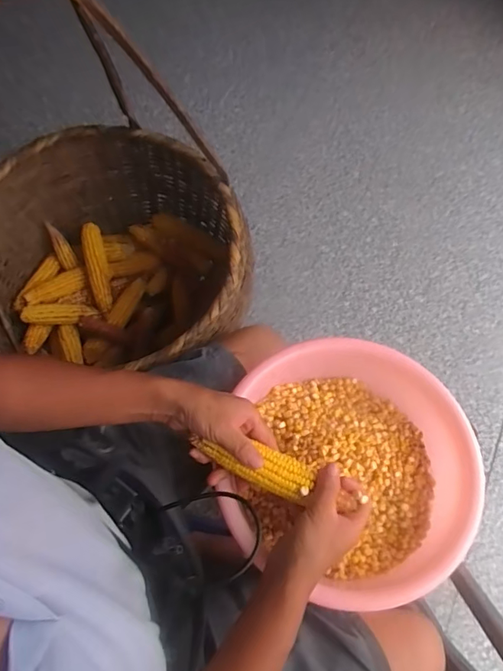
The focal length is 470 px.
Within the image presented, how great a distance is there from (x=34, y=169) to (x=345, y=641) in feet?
3.083

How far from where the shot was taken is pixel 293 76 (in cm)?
140.1

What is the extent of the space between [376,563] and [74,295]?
768 mm

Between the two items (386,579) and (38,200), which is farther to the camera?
(38,200)

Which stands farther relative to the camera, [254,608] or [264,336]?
[264,336]

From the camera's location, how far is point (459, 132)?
1370mm

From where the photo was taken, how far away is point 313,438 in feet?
1.985

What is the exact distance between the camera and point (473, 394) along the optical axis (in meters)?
1.051

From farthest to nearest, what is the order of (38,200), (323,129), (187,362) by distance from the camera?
(323,129), (38,200), (187,362)

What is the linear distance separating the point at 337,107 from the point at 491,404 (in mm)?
932

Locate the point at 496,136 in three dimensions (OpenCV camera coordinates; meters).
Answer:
(0.710, -0.577, 1.363)

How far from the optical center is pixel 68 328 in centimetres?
95.7

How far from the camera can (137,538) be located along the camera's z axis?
0.473 meters

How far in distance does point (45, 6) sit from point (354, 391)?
1.265m

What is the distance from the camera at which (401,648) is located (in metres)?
0.529

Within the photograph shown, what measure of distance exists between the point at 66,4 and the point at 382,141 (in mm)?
901

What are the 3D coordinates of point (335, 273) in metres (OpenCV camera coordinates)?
(0.211, -0.156, 1.179)

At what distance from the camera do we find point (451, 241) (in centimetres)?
123.0

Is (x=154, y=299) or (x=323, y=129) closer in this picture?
(x=154, y=299)

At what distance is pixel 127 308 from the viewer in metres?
1.005

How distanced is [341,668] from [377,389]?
347mm

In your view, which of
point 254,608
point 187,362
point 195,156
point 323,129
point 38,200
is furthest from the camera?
point 323,129

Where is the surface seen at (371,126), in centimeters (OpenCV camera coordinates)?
(35.2, -61.3, 138.0)
